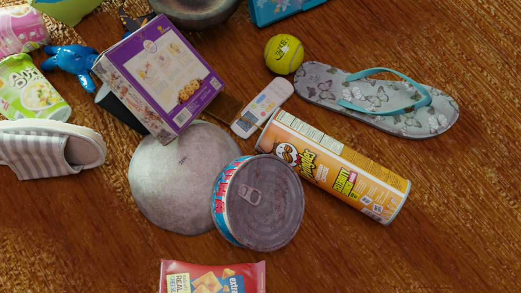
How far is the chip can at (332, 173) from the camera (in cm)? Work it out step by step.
Opposite edges: (263, 128), (402, 206)
True size parallel to the image plane ~ 23.4 cm
Apparent size = sqrt((402 - 263)**2 + (206 - 128)**2) = 159 px
Focal length ~ 480 px
Depth = focal length * true size / apparent size = 480 * 23.4 / 159 = 70.6 cm
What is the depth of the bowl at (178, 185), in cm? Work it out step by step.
Opposite edges: (202, 120), (161, 228)
True size parallel to the image plane ~ 16.8 cm
Apparent size = sqrt((202 - 161)**2 + (228 - 120)**2) = 116 px
Depth = focal length * true size / apparent size = 480 * 16.8 / 116 = 69.5 cm
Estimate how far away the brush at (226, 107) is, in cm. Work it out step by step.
Opposite edges: (233, 96), (215, 119)
True size parallel to the image plane ~ 4.5 cm
Apparent size = sqrt((233 - 215)**2 + (119 - 96)**2) = 29 px
Depth = focal length * true size / apparent size = 480 * 4.5 / 29 = 74.5 cm
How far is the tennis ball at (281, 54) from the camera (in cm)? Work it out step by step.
Opposite edges: (283, 33), (283, 75)
True size parallel to the image plane ~ 6.8 cm
Apparent size = 75 - 33 = 42 px
Depth = focal length * true size / apparent size = 480 * 6.8 / 42 = 77.7 cm
